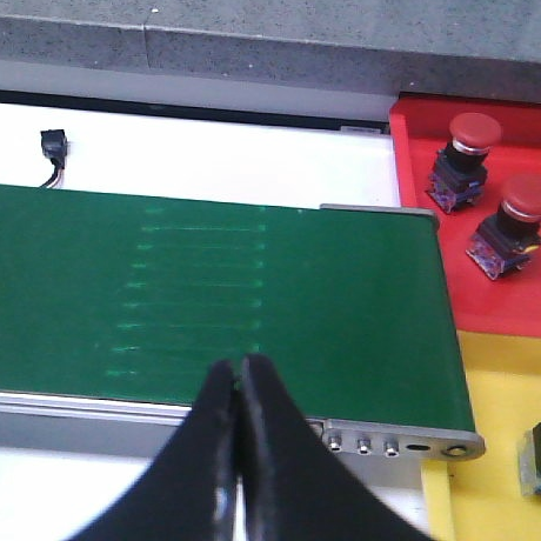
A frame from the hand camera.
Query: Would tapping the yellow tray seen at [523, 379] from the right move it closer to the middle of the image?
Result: yes
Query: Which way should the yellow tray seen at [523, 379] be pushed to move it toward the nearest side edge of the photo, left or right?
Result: right
